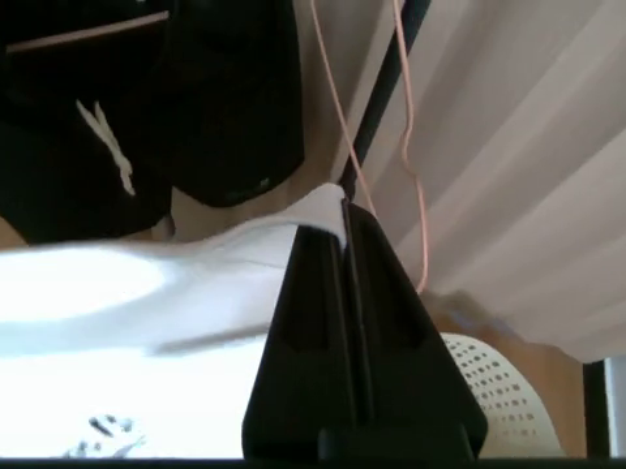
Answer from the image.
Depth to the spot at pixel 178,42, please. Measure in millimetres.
The camera is 481 mm from the spot at pixel 178,42.
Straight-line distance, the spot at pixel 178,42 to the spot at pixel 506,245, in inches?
34.3 in or so.
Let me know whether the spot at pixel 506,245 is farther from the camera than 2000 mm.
No.
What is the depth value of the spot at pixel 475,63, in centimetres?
The spot at pixel 475,63 sits about 64.4 cm away.
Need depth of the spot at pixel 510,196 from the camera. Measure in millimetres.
Roughly 862 mm from the viewpoint.
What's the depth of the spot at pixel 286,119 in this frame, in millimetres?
Around 688 mm.
